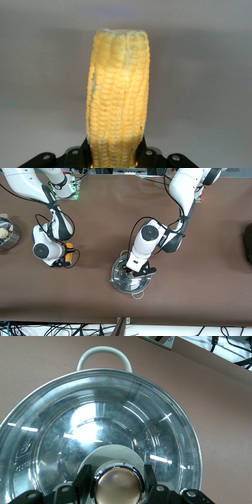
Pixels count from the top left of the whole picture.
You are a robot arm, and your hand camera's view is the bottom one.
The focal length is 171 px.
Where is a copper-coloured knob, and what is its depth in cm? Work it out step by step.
Pixel: (117, 493)
Edges: (93, 489), (141, 489)
Size in the image = 141 - 93 = 48 px
Real size ≈ 3.9 cm
Distance from the camera = focal length * real size / size in the image = 171 * 3.9 / 48 = 13.9 cm
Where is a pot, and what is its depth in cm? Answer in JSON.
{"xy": [179, 433], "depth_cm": 21.0}
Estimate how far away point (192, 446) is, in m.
0.208
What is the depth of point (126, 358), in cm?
22.6
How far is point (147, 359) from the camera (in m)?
0.366
